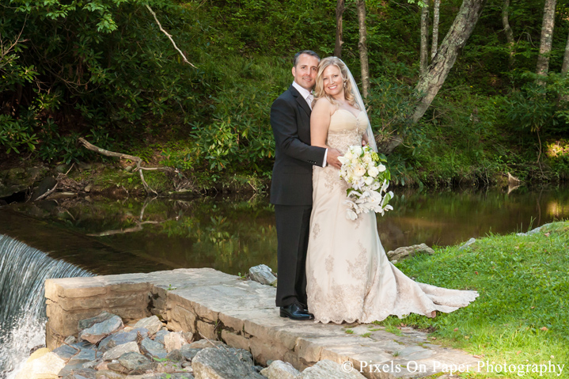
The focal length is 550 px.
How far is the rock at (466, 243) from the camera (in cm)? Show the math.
Endpoints: (459, 249), (475, 238)
True size ≈ 25.4 cm
Apparent size = √((475 - 459)² + (249 - 238)²) = 19 px
Depth = focal length × true size / apparent size = 550 × 25.4 / 19 = 735.3 cm
